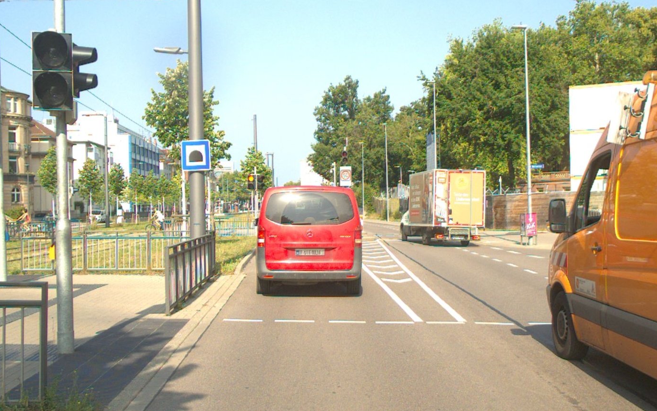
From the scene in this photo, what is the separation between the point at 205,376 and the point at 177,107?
19815 millimetres

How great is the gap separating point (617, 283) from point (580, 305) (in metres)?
1.12

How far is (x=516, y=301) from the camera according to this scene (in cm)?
1277

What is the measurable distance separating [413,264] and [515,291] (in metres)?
6.47

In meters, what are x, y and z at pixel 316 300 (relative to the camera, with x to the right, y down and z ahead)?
(-0.20, 1.50, 12.70)

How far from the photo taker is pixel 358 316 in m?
11.0

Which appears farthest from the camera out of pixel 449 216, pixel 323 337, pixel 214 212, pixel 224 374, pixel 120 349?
pixel 214 212

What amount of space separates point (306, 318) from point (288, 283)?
2381 mm

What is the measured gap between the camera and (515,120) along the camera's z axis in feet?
213

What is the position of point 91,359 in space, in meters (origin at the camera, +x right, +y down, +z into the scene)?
(-2.35, 1.45, 7.58)

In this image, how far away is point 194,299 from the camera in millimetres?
12786

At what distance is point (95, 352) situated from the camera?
7.83 m

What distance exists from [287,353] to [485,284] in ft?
26.6

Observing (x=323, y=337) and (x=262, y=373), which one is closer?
(x=262, y=373)

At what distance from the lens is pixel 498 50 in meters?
66.1

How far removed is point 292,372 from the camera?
7.21 metres

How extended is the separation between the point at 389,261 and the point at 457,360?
46.1 ft

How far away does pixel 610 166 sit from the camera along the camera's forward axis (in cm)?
741

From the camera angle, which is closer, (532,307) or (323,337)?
(323,337)

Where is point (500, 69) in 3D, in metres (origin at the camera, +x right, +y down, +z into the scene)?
(15.18, -11.45, 68.43)

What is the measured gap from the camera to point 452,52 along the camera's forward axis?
70.1m

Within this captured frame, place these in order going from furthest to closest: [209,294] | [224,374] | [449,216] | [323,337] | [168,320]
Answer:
[449,216]
[209,294]
[168,320]
[323,337]
[224,374]

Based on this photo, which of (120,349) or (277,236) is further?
(277,236)
